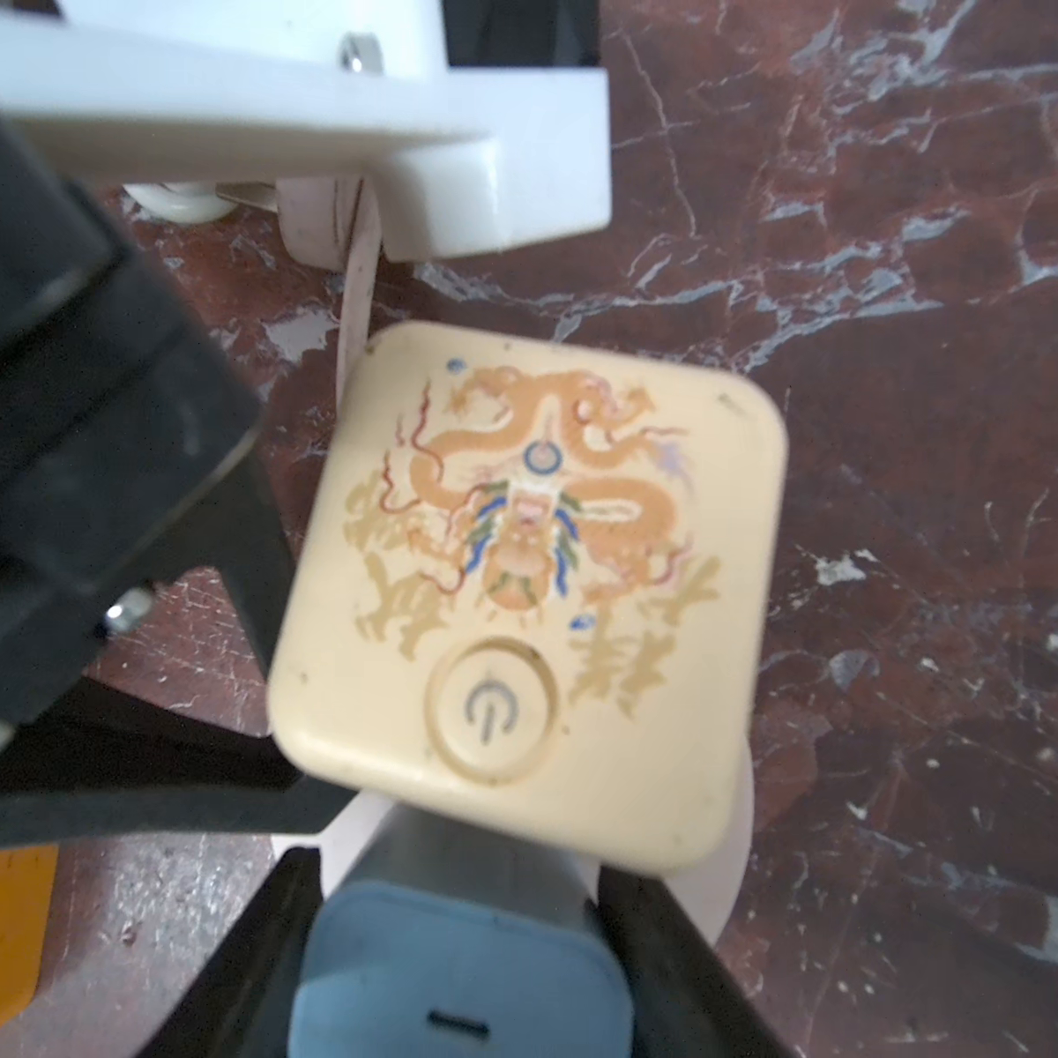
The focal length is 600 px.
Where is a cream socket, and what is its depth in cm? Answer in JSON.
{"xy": [535, 568], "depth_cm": 7.5}
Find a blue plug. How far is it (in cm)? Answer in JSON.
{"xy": [453, 981], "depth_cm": 7.4}
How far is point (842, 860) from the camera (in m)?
0.143
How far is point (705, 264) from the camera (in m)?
0.166
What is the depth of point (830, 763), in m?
0.146
